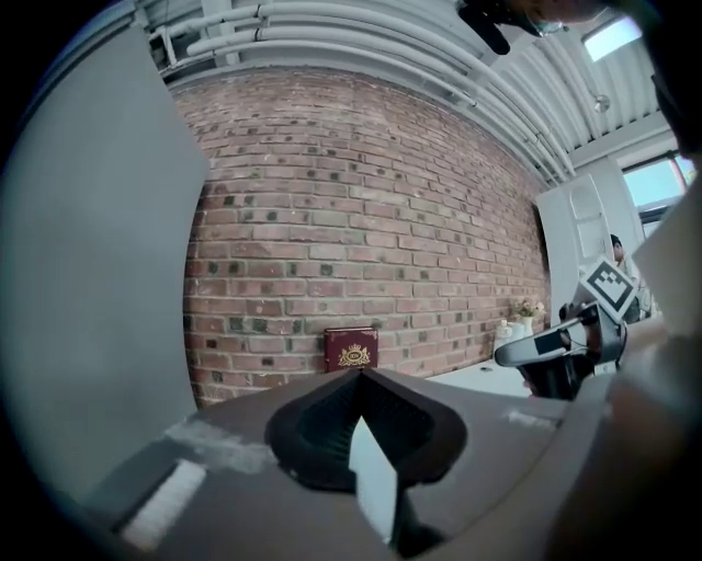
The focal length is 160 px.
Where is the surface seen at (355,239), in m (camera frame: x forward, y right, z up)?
(0.538, 0.002, 0.148)

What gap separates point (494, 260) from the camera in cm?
71.0

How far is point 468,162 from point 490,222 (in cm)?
39.5

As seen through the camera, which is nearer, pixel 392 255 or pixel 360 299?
pixel 360 299

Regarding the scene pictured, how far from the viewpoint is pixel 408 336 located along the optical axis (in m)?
0.561

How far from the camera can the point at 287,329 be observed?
18.42 inches

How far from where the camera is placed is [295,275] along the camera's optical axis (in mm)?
485

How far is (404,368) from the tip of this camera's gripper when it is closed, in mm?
535

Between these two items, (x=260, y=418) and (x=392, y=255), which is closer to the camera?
(x=260, y=418)

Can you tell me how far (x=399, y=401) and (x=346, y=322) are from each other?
452 millimetres

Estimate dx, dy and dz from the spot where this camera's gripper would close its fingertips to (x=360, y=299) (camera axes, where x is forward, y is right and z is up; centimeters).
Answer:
(41.9, 0.8, 0.2)

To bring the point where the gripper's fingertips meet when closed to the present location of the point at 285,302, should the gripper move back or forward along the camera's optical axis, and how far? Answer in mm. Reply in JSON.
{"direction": "forward", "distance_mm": 364}

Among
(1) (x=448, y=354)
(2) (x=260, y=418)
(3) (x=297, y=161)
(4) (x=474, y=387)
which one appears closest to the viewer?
(2) (x=260, y=418)

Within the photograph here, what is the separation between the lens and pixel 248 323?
1.444ft

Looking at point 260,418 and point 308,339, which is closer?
point 260,418

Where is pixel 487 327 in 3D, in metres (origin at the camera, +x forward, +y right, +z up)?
(0.669, 0.646, -0.212)

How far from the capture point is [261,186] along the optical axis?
47.4cm

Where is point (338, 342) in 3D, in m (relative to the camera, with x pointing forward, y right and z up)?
(0.452, -0.048, -0.167)

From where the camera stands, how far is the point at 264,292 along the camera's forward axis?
1.510 ft

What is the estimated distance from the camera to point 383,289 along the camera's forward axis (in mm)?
550

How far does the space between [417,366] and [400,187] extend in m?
0.702

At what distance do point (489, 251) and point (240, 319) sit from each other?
1.105m

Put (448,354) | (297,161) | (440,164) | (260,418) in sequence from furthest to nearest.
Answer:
(440,164) → (448,354) → (297,161) → (260,418)

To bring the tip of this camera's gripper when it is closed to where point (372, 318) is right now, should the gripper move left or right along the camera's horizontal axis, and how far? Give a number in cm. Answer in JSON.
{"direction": "right", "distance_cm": 4.8}

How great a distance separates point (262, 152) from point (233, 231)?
33.2cm

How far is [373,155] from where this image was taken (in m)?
0.582

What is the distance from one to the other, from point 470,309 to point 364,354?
0.519 meters
